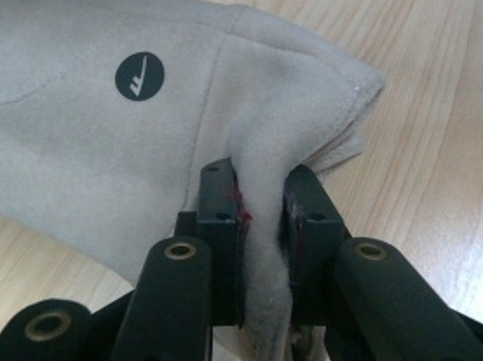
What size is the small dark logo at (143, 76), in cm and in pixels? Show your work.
Actual size ≈ 1.8 cm
Edge pixels: (115, 76), (163, 76)
Size in the image = 163 − 115 = 48 px
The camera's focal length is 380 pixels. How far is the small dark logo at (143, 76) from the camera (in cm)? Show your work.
Distance from the camera = focal length × actual size ÷ size in the image = 380 × 1.8 ÷ 48 = 14.2 cm
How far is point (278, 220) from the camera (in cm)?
9.3
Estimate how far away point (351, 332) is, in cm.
6.7
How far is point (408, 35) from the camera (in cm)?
19.1
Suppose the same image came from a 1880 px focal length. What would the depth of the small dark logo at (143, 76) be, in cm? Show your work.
Distance from the camera = focal length × actual size ÷ size in the image = 1880 × 1.8 ÷ 48 = 70.5 cm
